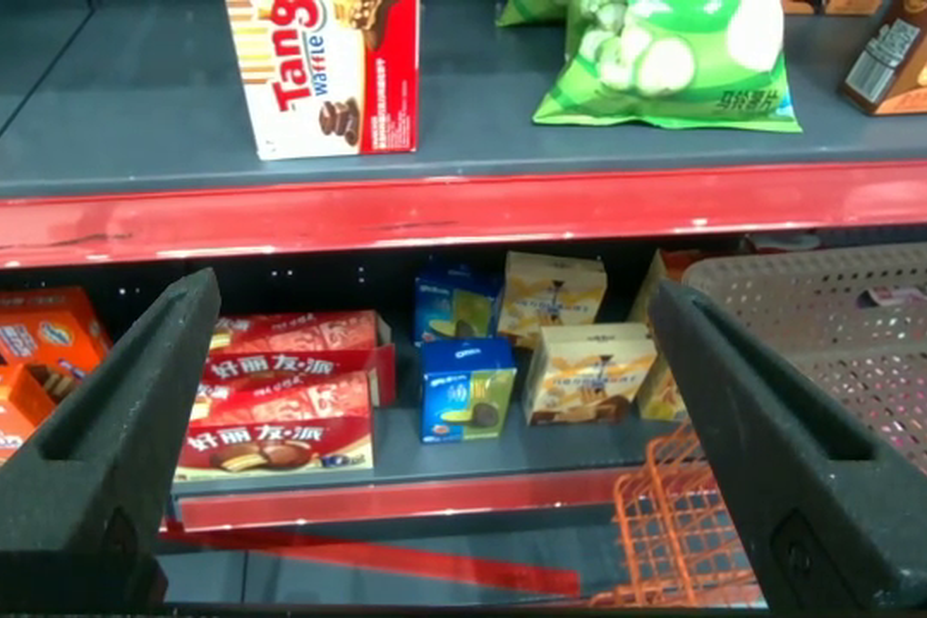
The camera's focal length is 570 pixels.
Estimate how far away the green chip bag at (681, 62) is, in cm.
33.8
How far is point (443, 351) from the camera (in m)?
0.557
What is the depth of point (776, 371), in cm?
9.1
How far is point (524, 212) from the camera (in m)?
0.316
